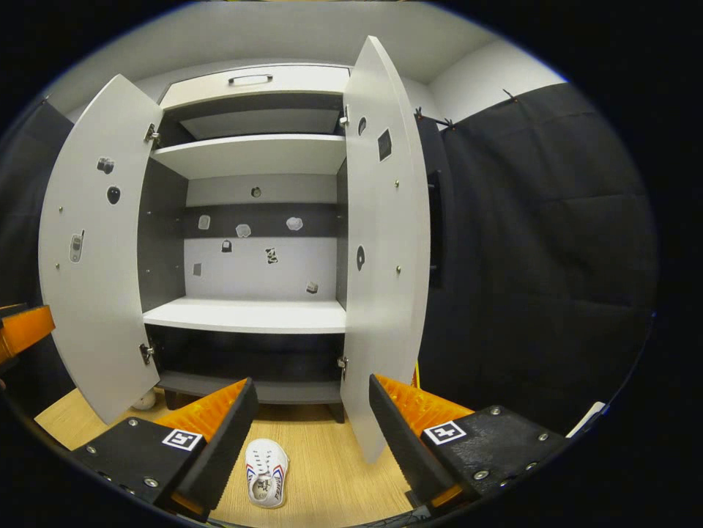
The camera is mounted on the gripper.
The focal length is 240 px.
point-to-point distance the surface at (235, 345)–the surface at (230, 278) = 262 mm
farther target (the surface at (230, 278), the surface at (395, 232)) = the surface at (230, 278)
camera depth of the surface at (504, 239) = 896 mm
